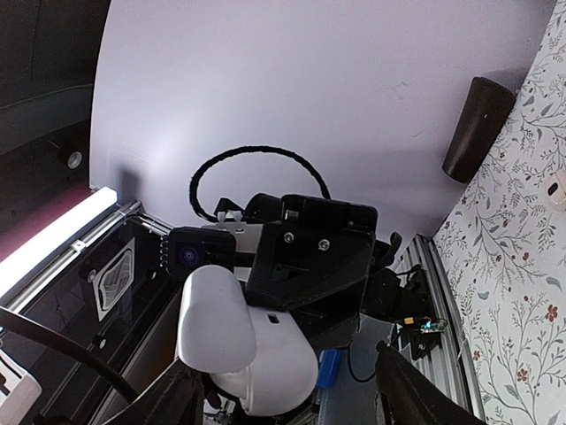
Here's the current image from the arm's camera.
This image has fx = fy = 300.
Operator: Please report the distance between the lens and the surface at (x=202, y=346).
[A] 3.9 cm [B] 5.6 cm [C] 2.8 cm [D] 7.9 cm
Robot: [D]
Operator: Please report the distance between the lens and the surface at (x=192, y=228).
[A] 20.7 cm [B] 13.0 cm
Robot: [A]
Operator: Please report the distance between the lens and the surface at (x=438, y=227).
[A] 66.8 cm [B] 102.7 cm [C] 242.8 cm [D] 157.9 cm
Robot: [A]
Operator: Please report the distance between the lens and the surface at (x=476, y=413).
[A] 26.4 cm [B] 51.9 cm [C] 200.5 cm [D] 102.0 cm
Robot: [A]
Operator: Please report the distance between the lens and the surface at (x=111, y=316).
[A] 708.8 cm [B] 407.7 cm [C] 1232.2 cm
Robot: [B]
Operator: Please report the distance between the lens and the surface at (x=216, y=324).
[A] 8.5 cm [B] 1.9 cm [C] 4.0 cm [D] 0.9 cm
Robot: [A]
